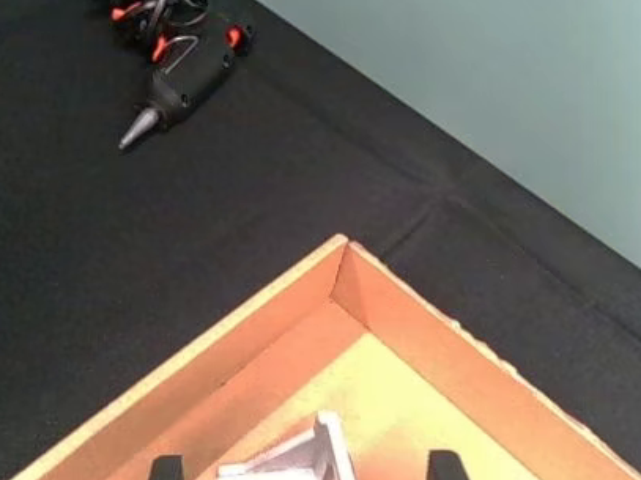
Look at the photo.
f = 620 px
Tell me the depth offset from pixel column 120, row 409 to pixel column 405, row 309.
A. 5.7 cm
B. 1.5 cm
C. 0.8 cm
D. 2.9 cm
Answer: A
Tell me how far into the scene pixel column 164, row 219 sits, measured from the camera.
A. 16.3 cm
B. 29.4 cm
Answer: B
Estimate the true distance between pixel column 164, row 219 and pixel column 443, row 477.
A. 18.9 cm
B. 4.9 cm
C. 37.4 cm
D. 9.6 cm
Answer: A
